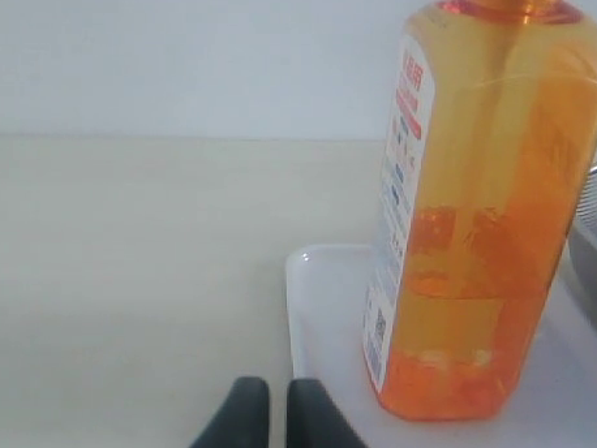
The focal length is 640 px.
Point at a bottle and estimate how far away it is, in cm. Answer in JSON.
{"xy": [506, 73], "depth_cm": 24.9}
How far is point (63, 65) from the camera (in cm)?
62.3
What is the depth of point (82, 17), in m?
0.597
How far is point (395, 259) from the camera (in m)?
0.311
